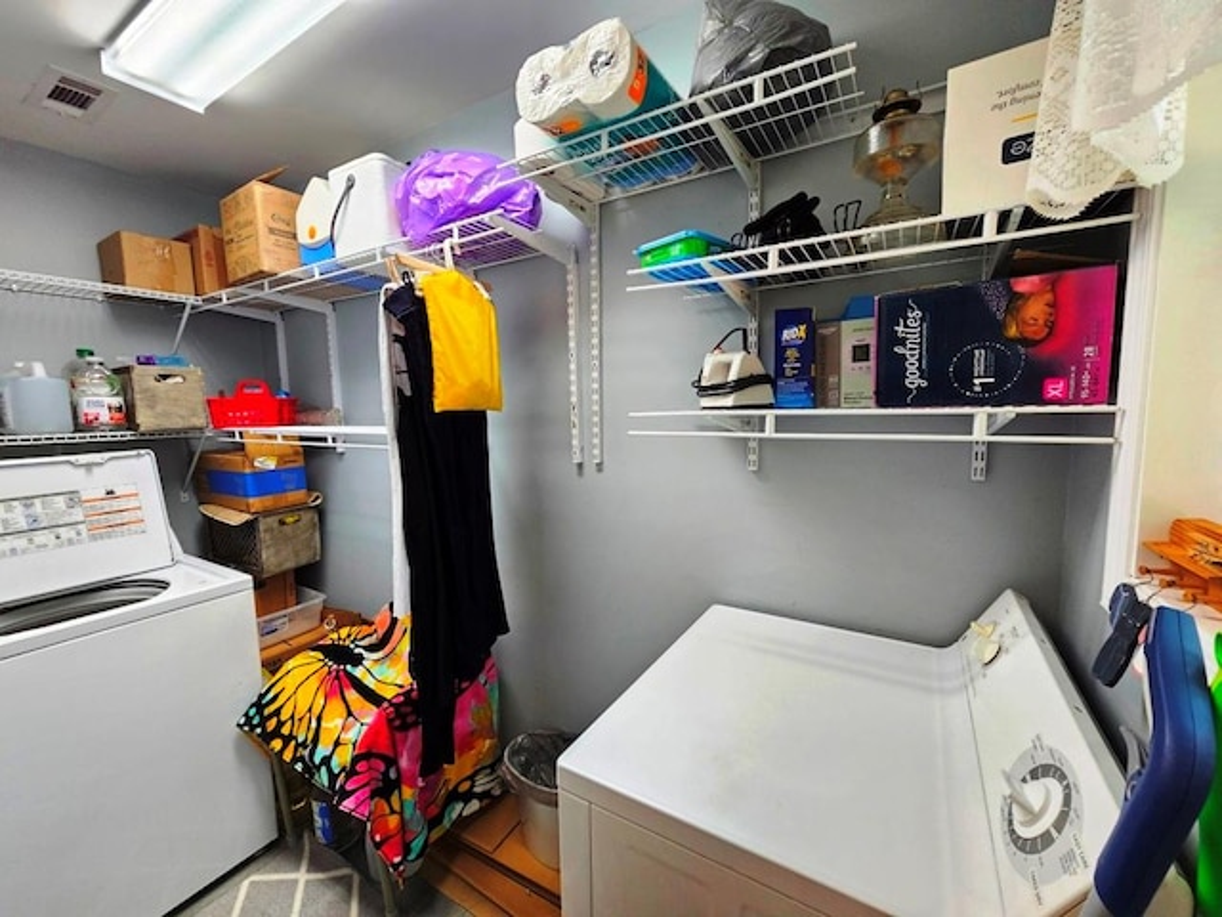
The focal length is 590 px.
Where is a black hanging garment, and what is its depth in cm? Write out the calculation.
Location: (445, 537)
Edge pixels: (407, 285), (453, 759)
Span in pixels = sqrt((453 - 407)**2 + (759 - 285)**2) = 476 px
True span ~ 105.3 cm
Distance from the camera = focal length * true span / span in pixels = 590 * 105.3 / 476 = 130.5 cm
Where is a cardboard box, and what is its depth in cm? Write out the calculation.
Location: (999, 342)
Edge pixels: (875, 356), (1116, 329)
Span in pixels = sqrt((1116 - 875)**2 + (356 - 329)**2) = 243 px
True span ~ 36.7 cm
Distance from the camera = focal length * true span / span in pixels = 590 * 36.7 / 243 = 89.1 cm
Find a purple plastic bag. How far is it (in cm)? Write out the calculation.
Location: (461, 191)
Edge pixels: (396, 193), (537, 190)
Span in pixels = sqrt((537 - 396)**2 + (193 - 190)**2) = 141 px
True span ~ 33.5 cm
Distance from the camera = focal length * true span / span in pixels = 590 * 33.5 / 141 = 140.2 cm
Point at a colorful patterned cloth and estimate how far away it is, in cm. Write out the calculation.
Location: (379, 736)
Edge pixels: (283, 665), (478, 809)
Span in pixels = sqrt((478 - 283)**2 + (809 - 665)**2) = 242 px
True span ~ 55.9 cm
Distance from the camera = focal length * true span / span in pixels = 590 * 55.9 / 242 = 136.3 cm
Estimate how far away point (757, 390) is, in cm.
113.6
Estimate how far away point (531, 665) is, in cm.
170.6
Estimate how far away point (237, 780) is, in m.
1.493
